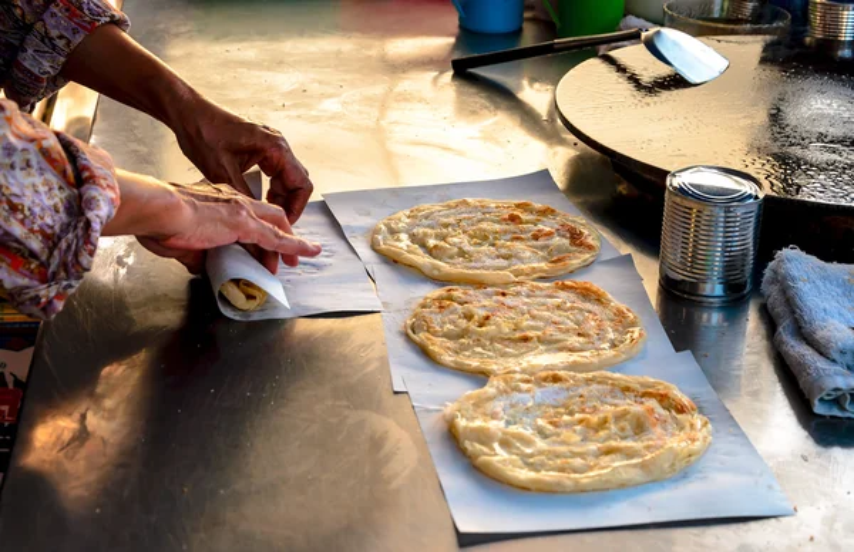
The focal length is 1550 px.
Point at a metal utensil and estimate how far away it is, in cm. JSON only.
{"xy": [654, 40], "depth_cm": 155.1}
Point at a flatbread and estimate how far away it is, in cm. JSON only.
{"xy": [580, 431], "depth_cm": 103.8}
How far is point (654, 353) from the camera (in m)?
1.132
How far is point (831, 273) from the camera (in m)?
1.159
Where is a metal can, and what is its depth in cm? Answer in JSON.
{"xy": [710, 234], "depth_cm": 115.6}
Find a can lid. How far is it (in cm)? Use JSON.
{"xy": [715, 185], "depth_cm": 116.6}
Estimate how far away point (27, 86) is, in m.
1.300
